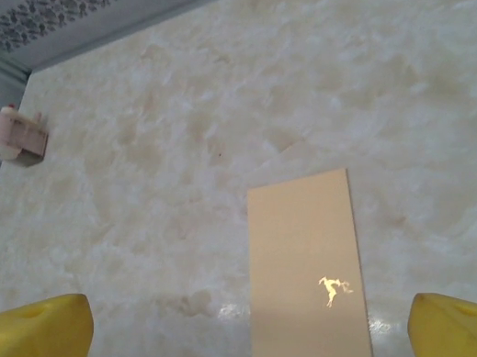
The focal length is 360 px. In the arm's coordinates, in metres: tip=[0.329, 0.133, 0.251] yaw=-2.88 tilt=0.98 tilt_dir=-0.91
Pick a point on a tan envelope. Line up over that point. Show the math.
Tan envelope: at (308, 273)
Where the gripper would land: (401, 325)
Error right in the picture ≈ -0.073 m
Error up in the picture ≈ 0.047 m
Picture right, in the arm's axes = (cos(yaw), sin(yaw)) = (cos(-2.88), sin(-2.88)) = (-0.966, -0.259)
Picture up, in the arm's axes = (-sin(yaw), cos(yaw)) = (0.259, -0.966)
Move = error right × picture right + error up × picture up = -0.073 × (-0.966, -0.259) + 0.047 × (0.259, -0.966) = (0.083, -0.026) m
New position = tip + move = (0.329, 0.133) + (0.083, -0.026) = (0.412, 0.107) m
Length of the move = √(0.083² + (-0.026)²) = 0.087 m
Already lined up (within 0.02 m)? 0.087 ≥ 0.02, so no
